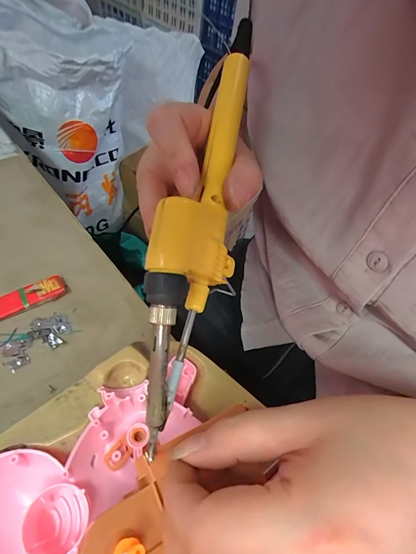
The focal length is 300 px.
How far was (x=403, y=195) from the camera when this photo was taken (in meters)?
0.149

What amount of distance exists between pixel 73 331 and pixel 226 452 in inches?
7.07

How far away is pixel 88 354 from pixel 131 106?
0.845 meters

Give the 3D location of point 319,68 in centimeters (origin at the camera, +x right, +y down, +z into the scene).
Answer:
(7.2, -13.5, 19.7)

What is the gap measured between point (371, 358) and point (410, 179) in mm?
129

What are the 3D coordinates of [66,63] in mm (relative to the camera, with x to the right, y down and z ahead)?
(-249, -374, 530)

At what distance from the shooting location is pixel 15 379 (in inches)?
8.83

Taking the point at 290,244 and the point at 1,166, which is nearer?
the point at 290,244

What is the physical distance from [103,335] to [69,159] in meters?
0.535

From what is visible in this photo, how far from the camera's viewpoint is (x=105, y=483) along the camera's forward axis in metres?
0.166

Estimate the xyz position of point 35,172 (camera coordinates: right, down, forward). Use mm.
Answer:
(-215, -130, 376)

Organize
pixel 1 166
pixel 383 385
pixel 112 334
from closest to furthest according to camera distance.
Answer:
pixel 383 385, pixel 112 334, pixel 1 166

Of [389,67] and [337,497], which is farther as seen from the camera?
[389,67]

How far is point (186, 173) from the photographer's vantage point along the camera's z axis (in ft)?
0.487

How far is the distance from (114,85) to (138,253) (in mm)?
366

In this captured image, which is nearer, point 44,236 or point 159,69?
point 44,236

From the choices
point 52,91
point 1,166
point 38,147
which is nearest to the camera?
point 1,166

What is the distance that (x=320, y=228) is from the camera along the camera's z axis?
0.192 m

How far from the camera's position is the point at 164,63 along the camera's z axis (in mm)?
917

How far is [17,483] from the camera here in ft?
0.530

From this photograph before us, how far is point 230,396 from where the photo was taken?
0.660ft

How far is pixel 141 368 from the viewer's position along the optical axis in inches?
7.30

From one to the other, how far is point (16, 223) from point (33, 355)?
167mm
